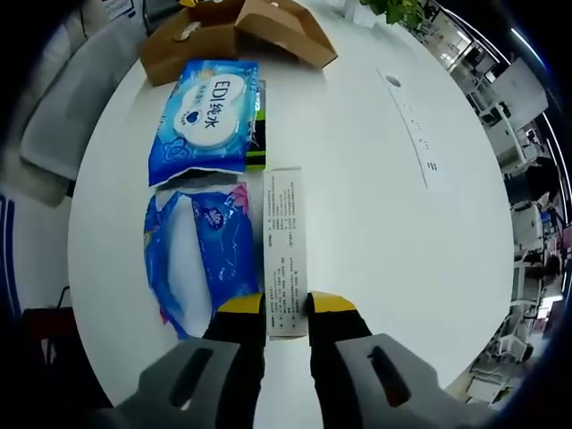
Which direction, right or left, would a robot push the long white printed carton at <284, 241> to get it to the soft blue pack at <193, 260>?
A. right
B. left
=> B. left
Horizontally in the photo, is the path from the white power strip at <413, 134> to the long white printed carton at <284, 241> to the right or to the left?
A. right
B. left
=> B. left
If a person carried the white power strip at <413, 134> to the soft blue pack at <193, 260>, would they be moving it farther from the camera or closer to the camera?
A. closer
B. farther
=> A. closer
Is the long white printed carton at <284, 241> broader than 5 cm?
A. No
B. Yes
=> A. No
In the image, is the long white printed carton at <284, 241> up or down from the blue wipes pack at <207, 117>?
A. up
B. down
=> B. down
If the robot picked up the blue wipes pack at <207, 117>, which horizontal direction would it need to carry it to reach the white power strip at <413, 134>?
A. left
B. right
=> B. right
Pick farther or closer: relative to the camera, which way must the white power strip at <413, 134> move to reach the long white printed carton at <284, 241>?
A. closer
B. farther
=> A. closer
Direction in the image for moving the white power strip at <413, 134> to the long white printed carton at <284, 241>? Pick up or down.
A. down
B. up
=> A. down
